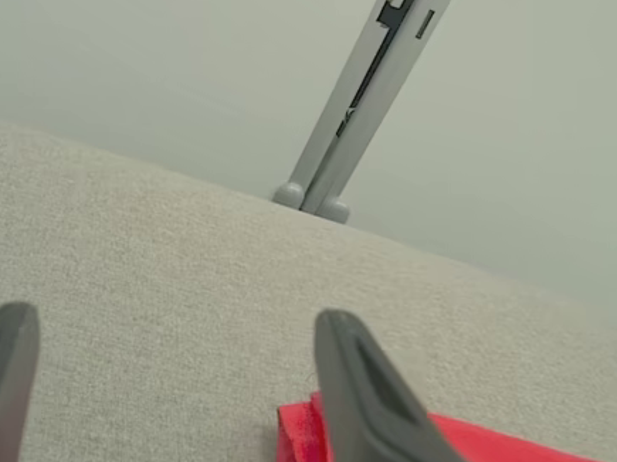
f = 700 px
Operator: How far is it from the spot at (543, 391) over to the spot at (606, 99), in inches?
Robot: about 24.3 inches
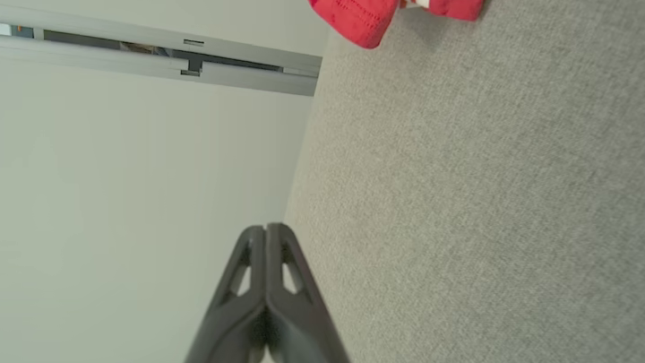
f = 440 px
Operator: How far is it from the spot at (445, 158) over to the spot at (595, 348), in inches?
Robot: about 4.3 inches
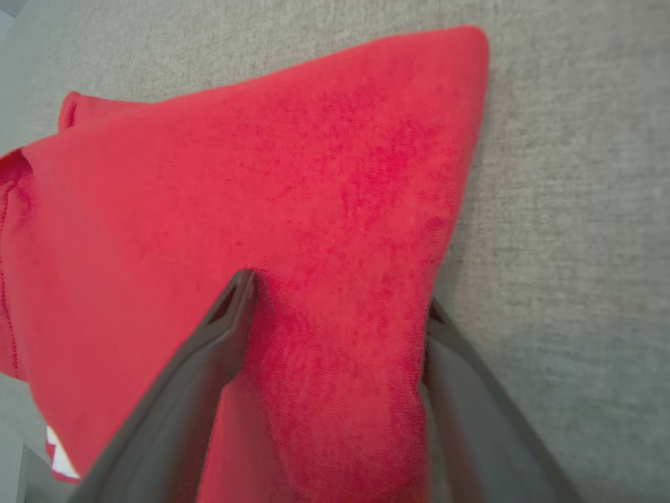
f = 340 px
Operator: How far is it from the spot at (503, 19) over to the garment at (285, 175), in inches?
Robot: about 2.9 inches
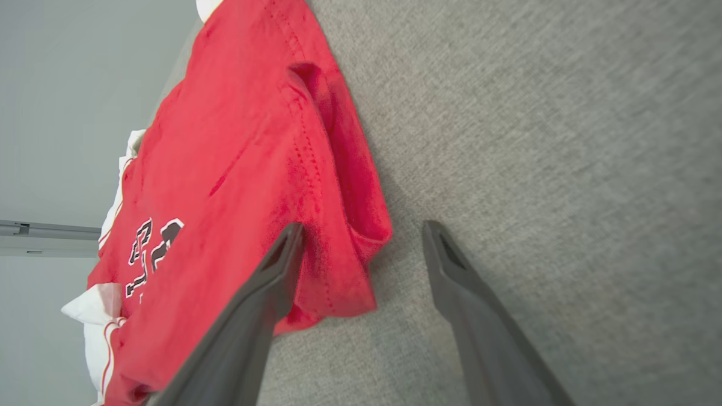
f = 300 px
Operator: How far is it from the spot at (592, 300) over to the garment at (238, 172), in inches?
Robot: about 5.8 inches
